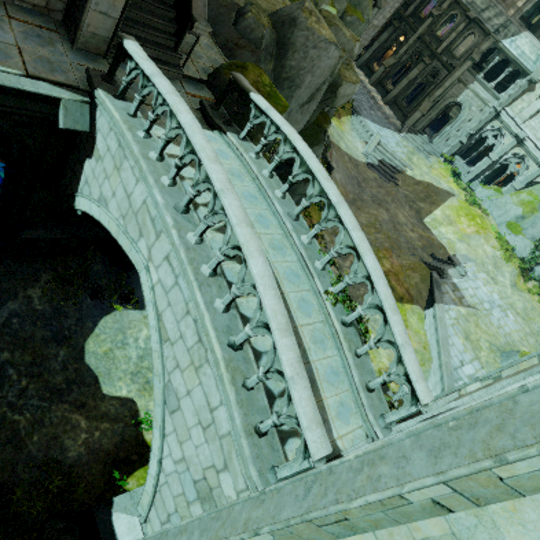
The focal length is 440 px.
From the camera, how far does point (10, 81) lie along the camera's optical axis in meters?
8.31

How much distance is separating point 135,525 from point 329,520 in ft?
19.1

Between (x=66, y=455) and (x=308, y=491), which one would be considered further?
(x=66, y=455)

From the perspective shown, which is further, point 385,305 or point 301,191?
point 301,191

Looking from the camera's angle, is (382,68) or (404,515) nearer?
(404,515)

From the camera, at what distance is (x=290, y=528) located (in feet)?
17.2

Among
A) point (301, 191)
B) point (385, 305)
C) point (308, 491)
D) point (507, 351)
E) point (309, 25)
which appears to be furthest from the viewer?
point (507, 351)

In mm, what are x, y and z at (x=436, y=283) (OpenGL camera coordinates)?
(9653, -862, -26667)

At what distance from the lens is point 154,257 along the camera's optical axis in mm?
8224

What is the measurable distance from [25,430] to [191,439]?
227 inches

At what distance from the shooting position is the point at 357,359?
9046mm

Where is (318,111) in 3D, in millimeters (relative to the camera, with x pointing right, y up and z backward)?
(2027, 6908, -19768)

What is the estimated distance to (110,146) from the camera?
9.29 m

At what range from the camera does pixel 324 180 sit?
30.8 feet

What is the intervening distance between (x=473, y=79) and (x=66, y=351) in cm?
3923

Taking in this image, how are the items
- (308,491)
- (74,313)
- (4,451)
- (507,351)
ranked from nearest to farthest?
(308,491) → (4,451) → (74,313) → (507,351)

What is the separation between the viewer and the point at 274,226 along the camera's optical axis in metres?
10.1

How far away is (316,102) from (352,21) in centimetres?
1656

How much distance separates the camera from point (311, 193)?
31.9 ft

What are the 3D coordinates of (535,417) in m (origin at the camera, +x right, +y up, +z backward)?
(2.02, -1.14, -3.51)

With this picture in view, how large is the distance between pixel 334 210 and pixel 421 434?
19.0 ft

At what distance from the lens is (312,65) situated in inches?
624

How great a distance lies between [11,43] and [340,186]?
886 inches
